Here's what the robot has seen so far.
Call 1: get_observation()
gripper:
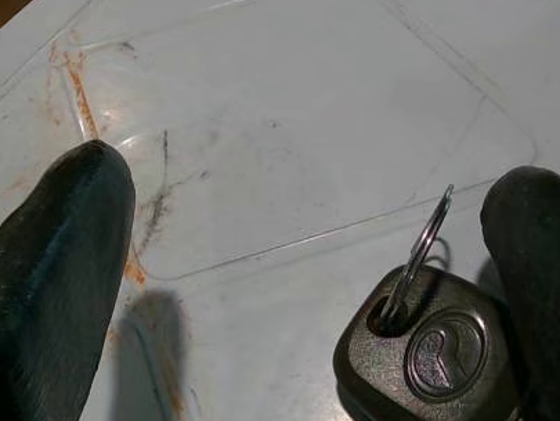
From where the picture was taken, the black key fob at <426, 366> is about 0.100 m away.
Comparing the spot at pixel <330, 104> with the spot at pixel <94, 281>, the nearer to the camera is the spot at pixel <94, 281>.
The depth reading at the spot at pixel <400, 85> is 0.157 m.
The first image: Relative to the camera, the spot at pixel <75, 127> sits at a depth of 0.164 m.
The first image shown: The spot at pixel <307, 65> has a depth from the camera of 0.167 m.
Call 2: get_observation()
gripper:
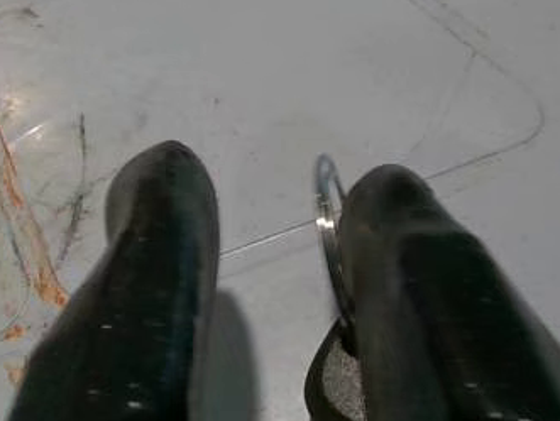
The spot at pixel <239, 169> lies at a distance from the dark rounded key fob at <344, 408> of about 0.054 m.
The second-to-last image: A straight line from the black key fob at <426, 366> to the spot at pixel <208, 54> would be 0.120 m long.
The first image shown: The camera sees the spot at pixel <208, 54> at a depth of 0.177 m.
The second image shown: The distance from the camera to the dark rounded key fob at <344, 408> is 0.104 m.
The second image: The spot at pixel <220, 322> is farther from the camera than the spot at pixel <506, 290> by 0.038 m.
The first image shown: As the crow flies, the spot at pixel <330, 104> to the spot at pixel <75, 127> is 0.076 m.
